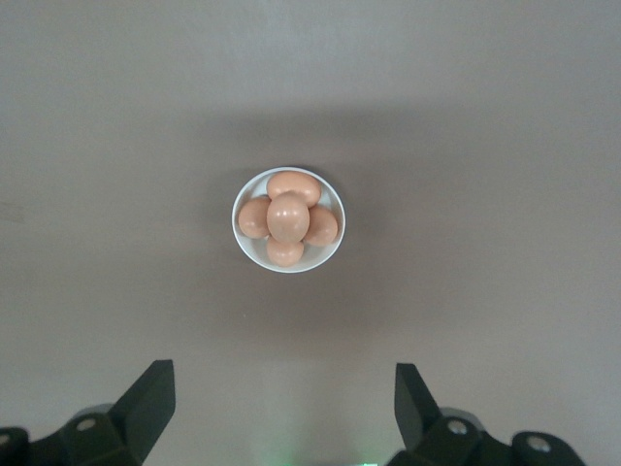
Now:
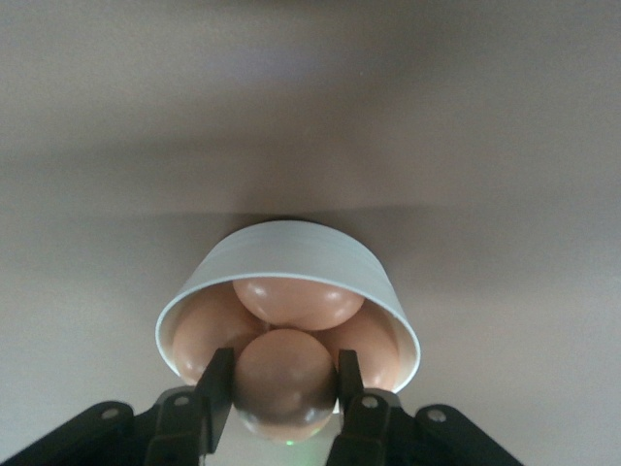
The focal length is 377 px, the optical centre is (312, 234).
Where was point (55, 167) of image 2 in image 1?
[197, 144]
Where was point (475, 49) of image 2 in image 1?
[351, 100]
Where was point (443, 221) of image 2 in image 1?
[352, 170]
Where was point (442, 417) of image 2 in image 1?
on the gripper
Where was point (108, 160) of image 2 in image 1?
[220, 141]
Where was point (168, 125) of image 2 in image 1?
[247, 127]
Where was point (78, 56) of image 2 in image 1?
[221, 101]
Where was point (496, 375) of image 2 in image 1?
[399, 278]
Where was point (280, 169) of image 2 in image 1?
[287, 145]
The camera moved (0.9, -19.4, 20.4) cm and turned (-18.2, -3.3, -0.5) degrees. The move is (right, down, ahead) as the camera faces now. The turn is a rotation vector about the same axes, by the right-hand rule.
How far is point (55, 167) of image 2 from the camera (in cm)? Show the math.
Match in image 1: (197, 144)
Lens distortion: small
With the camera's turn undone = (197, 144) rotated by (18.2, 3.3, 0.5) degrees = (208, 4)
Disparity in y = 4 − 167 = -163 px
Pixels from centre = 4 − 234 = -230 px
Depth = (focal length × move down − pixels from centre × move ahead) ÷ disparity = (377 × (-19.4) − (-230) × 20.4) ÷ (-163) = (-7313.8 − (-4692)) ÷ (-163) = -2621.8 ÷ (-163) = 16.1 cm
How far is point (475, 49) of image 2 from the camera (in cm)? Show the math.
Match in image 1: (351, 100)
Lens distortion: small
With the camera's turn undone = (351, 100) rotated by (18.2, 3.3, 0.5) degrees = (385, -60)
Disparity in y = -60 − 49 = -109 px
Pixels from centre = -60 − 234 = -294 px
Depth = (focal length × move down − pixels from centre × move ahead) ÷ disparity = (377 × (-19.4) − (-294) × 20.4) ÷ (-109) = (-7313.8 − (-5997.6)) ÷ (-109) = -1316.2 ÷ (-109) = 12.1 cm
